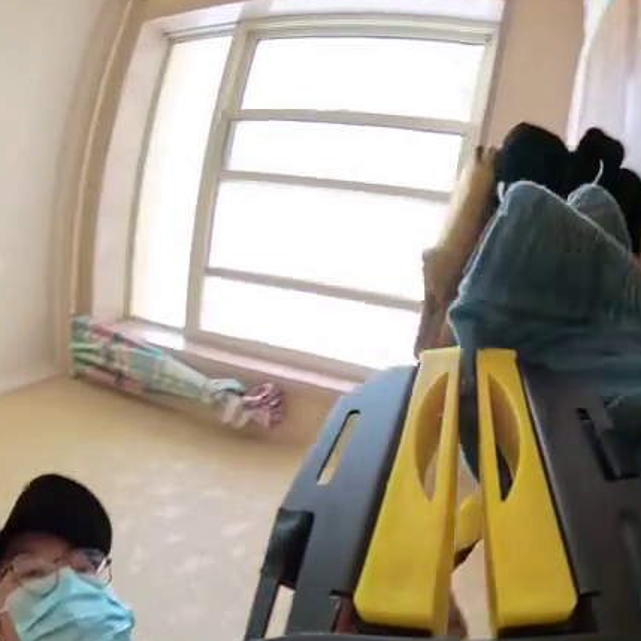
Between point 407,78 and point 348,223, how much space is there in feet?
2.537

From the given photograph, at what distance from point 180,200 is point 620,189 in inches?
99.71

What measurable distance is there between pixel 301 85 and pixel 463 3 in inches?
36.50

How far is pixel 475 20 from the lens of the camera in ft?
5.300

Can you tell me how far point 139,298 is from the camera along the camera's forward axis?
280.3cm

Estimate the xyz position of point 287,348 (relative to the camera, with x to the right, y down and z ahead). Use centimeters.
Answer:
(-17.7, 14.6, 227.2)

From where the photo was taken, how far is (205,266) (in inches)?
97.62

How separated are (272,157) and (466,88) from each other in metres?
1.055

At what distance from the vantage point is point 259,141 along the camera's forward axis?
2.268 meters

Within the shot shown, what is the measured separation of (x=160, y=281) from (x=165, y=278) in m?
0.047

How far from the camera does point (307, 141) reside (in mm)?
2145

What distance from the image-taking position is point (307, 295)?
2.225 meters

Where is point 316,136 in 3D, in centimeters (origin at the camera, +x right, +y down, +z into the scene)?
(-6.4, -94.1, 212.0)

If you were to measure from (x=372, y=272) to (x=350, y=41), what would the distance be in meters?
1.237

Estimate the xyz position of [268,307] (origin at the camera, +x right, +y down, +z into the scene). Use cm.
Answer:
(-28.7, -7.5, 234.1)

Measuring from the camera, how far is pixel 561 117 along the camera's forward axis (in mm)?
1404

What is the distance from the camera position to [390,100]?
192.5 cm

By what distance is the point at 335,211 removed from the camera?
6.925ft
